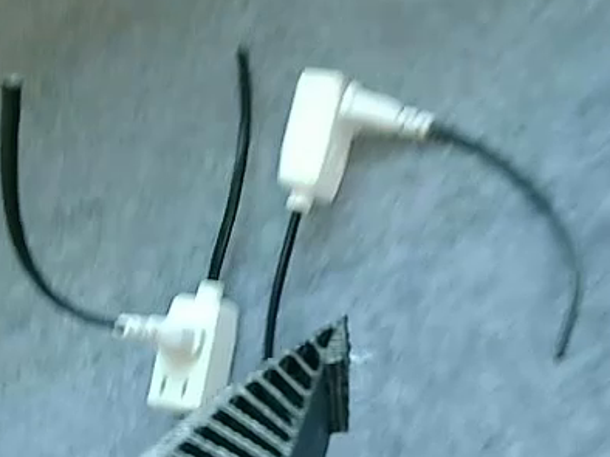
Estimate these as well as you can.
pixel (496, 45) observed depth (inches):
11
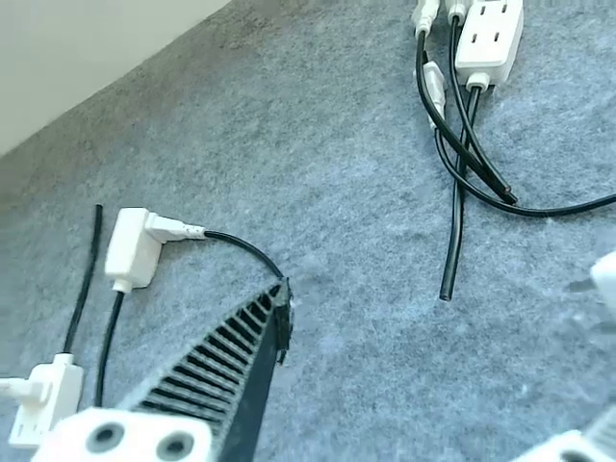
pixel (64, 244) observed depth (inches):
14
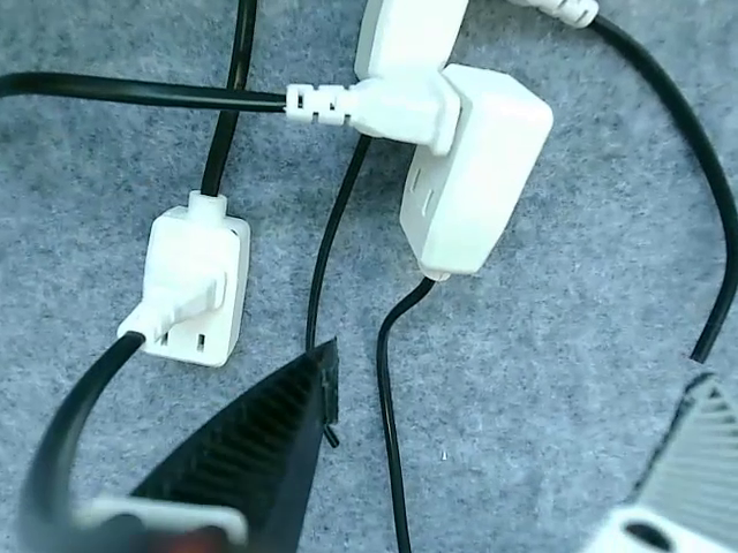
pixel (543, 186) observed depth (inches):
7
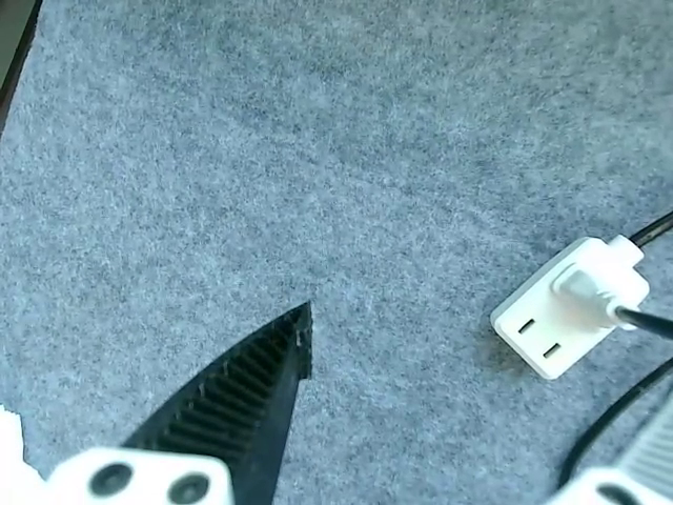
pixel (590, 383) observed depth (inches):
7
